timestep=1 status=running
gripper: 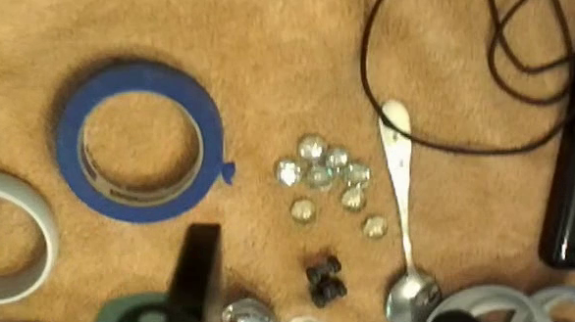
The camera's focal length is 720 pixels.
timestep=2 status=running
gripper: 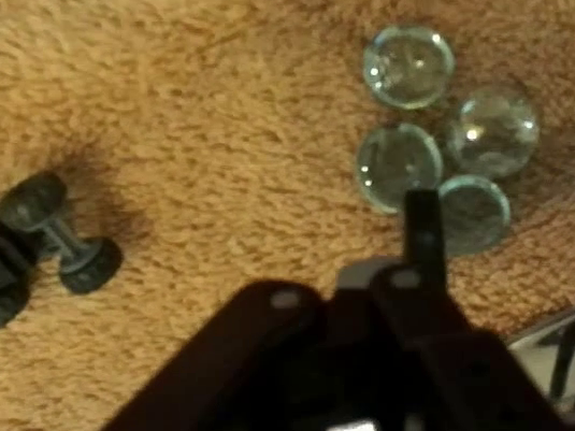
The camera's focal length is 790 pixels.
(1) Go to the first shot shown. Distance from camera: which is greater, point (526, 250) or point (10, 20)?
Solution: point (526, 250)
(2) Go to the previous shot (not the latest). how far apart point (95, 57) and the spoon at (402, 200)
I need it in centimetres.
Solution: 23.5 cm
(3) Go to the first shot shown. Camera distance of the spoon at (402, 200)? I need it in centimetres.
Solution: 51.9 cm
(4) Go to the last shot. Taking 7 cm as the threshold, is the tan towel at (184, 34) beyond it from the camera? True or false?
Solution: true
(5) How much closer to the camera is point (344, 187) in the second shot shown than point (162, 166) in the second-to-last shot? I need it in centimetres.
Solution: 32.1 cm
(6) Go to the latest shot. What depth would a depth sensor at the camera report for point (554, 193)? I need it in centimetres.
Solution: 17.0 cm
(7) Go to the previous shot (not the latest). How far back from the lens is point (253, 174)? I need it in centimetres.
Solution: 50.2 cm
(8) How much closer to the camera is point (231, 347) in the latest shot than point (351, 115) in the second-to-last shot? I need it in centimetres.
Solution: 38.5 cm
